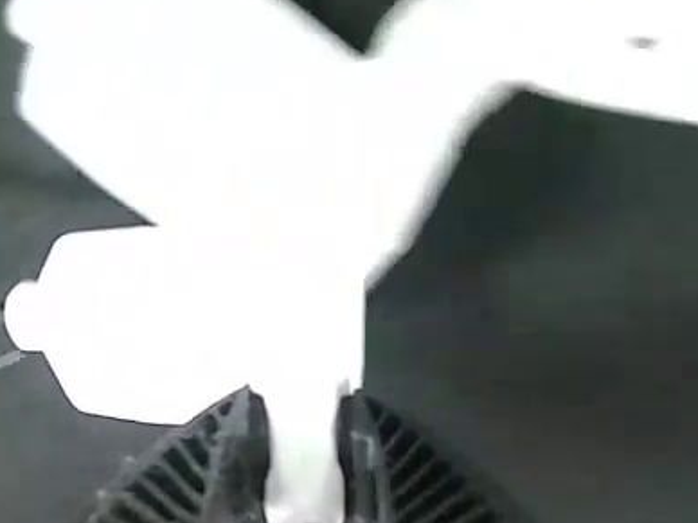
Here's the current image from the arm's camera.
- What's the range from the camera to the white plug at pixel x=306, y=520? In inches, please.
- 4.7 in
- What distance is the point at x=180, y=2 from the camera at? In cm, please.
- 10.2 cm
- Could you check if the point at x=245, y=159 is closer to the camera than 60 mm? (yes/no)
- no
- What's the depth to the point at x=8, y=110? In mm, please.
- 138 mm
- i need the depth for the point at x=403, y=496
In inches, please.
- 4.1 in
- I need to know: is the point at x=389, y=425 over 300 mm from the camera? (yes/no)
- no
